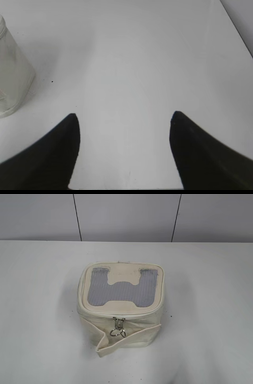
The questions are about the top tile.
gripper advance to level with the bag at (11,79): 23cm
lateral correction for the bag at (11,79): left
